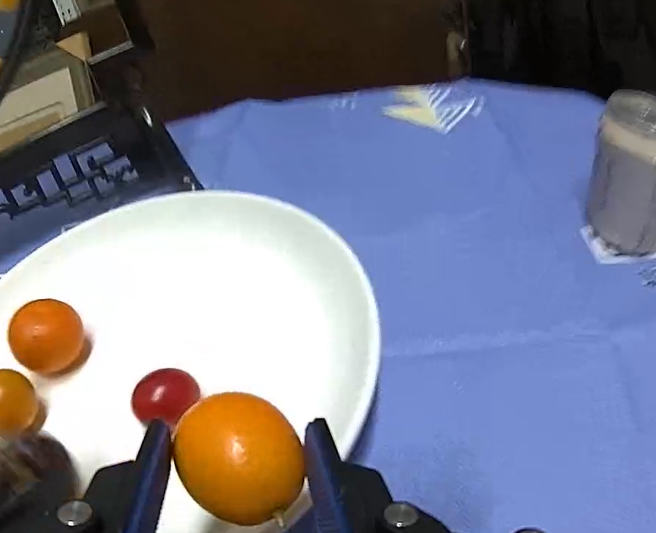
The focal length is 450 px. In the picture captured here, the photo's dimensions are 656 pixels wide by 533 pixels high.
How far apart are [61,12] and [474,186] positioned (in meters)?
1.089

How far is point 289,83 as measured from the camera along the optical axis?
3.174ft

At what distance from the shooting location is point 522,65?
32.62 inches

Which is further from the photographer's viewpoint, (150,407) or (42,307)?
(42,307)

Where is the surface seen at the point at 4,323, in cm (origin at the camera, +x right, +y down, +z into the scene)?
(-20.7, 3.3, 23.4)

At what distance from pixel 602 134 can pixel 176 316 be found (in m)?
0.285

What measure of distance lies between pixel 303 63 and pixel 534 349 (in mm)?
891

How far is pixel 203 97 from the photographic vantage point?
99.2 centimetres

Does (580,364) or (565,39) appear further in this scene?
(565,39)

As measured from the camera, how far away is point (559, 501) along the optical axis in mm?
152

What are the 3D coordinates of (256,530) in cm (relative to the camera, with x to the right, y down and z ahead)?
(-2.1, 8.7, 12.9)

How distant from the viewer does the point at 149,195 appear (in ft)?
1.205

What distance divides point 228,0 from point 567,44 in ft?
2.396

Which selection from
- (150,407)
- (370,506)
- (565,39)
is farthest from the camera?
(565,39)

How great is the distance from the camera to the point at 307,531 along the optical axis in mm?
156

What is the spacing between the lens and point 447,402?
19.5cm

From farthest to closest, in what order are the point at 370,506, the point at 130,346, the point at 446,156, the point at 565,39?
the point at 565,39 → the point at 446,156 → the point at 130,346 → the point at 370,506

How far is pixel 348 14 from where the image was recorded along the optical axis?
2.838 ft

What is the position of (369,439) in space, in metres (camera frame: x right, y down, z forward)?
(0.020, 0.074, 0.186)

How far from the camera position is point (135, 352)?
0.749 feet

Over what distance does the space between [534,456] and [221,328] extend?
0.172 m

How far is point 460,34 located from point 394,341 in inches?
35.31

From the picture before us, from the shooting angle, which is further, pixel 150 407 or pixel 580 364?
pixel 580 364
